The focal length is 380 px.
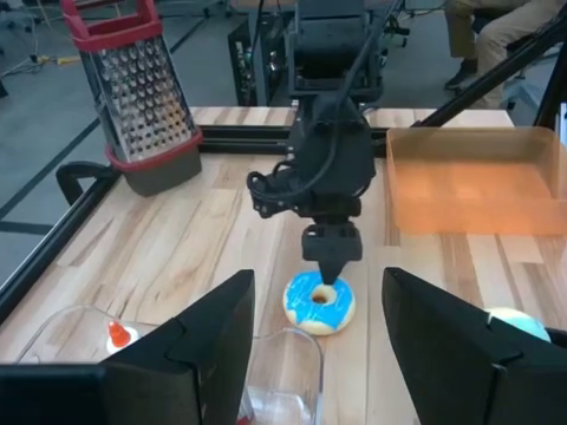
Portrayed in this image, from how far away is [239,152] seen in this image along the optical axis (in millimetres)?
750

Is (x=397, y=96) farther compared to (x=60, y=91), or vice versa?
(x=60, y=91)

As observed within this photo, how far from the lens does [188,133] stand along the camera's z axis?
0.648 meters

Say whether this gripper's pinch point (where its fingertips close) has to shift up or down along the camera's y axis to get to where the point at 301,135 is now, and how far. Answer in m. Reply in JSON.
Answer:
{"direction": "up", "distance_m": 0.084}

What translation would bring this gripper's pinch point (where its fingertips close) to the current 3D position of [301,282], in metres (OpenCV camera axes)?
(0.011, 0.065, 0.353)

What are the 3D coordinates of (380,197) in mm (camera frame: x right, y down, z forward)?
(157, -24, 614)

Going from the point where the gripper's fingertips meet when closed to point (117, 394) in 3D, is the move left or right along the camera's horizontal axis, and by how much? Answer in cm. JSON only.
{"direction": "left", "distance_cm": 2.7}

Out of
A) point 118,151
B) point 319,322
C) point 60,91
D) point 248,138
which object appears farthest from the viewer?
point 60,91

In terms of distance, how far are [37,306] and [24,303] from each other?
0.070 feet

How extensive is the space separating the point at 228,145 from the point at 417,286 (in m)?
0.692

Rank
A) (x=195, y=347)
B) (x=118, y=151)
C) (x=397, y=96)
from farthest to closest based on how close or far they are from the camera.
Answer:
(x=397, y=96) → (x=118, y=151) → (x=195, y=347)

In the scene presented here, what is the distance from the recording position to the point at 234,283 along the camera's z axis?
93 millimetres

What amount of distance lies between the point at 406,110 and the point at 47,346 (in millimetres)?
754

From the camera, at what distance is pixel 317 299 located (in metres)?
0.452

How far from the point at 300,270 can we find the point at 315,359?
0.420ft

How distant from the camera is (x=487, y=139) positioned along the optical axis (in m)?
0.622

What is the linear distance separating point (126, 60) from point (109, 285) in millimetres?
312

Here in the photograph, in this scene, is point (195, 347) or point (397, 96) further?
point (397, 96)

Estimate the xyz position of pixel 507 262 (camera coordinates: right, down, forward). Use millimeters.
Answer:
(293, 66, 493)

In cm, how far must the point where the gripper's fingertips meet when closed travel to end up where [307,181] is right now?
21.6

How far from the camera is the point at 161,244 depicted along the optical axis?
1.881ft

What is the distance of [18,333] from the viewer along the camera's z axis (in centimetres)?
47.2

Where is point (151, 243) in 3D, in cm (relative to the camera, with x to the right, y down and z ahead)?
(-19.8, 4.7, 57.7)

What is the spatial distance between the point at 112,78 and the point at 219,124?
0.957 ft

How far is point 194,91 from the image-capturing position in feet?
9.822

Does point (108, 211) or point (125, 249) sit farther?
point (108, 211)

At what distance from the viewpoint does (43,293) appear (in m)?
0.518
